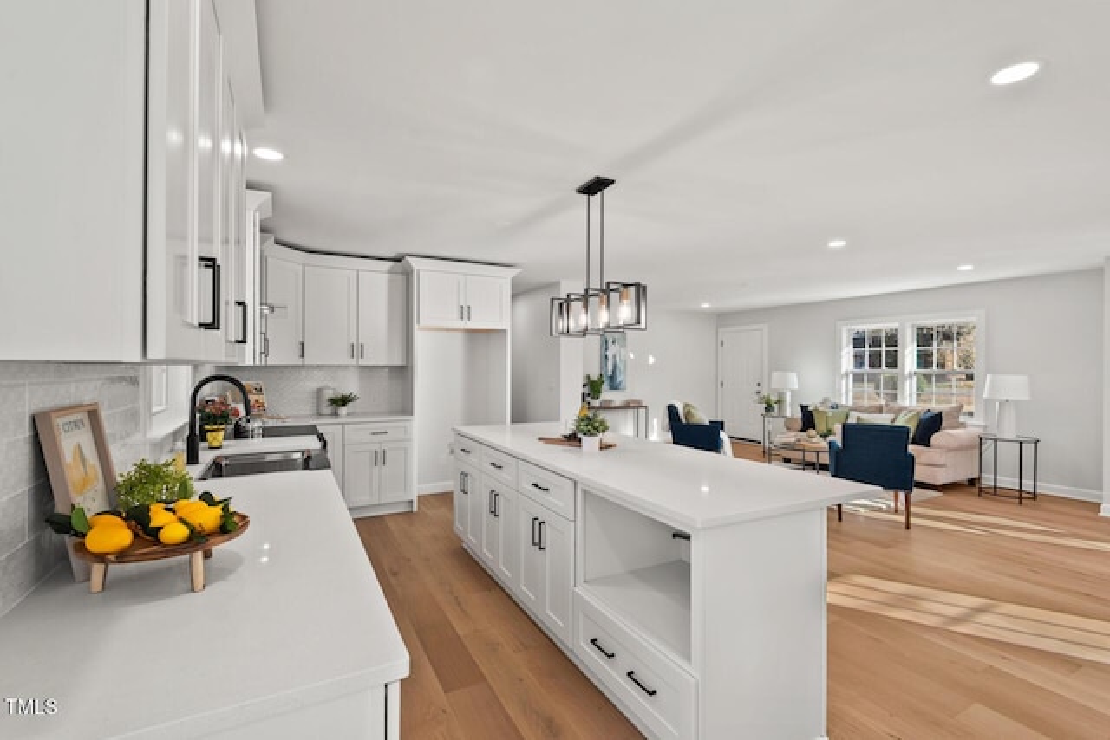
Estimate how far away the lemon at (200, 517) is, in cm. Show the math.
Edge pixels: (177, 512), (223, 513)
True span: about 9.6 cm
Apparent span = sqrt((223 - 177)^2 + (513 - 512)^2) = 46 px
Focal length: about 540 px
Depth = focal length * true span / apparent span = 540 * 9.6 / 46 = 112.7 cm
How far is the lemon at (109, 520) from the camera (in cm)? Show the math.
Edge pixels: (88, 521), (124, 520)
True span: about 6.9 cm
Apparent span = sqrt((124 - 88)^2 + (521 - 520)^2) = 36 px
Depth = focal length * true span / apparent span = 540 * 6.9 / 36 = 103.5 cm
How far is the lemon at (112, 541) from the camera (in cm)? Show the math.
Edge pixels: (83, 541), (134, 539)
True span: about 9.2 cm
Apparent span = sqrt((134 - 83)^2 + (541 - 539)^2) = 51 px
Depth = focal length * true span / apparent span = 540 * 9.2 / 51 = 97.4 cm
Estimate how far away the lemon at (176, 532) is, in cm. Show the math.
Edge pixels: (157, 533), (191, 533)
True span: about 6.4 cm
Apparent span = 191 - 157 = 34 px
Depth = focal length * true span / apparent span = 540 * 6.4 / 34 = 101.6 cm
